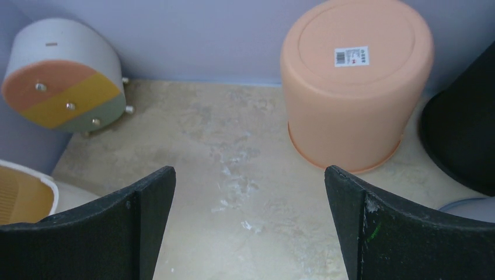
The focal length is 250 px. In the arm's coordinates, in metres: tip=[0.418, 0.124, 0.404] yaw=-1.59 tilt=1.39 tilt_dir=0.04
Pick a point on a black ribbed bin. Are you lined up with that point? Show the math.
Black ribbed bin: pixel (457, 116)
Where the gripper would land, going straight down: (305, 242)
Offset right in the picture ≈ 0.272 m
Offset up in the picture ≈ 0.172 m
Picture right, in the arm's axes = (cos(yaw), sin(yaw)) = (cos(-1.59), sin(-1.59)) = (-0.019, -1.000)
Picture up, in the arm's axes = (-sin(yaw), cos(yaw)) = (1.000, -0.019)
Move = offset right × picture right + offset up × picture up = 0.272 × (-0.019, -1.000) + 0.172 × (1.000, -0.019) = (0.167, -0.275) m
Goal = tip + move = (0.418, 0.124) + (0.167, -0.275) = (0.585, -0.151) m
Length of the move = √(0.167² + (-0.275)²) = 0.322 m
Lined up (within 0.02 m)? 0.322 ≥ 0.02, so no
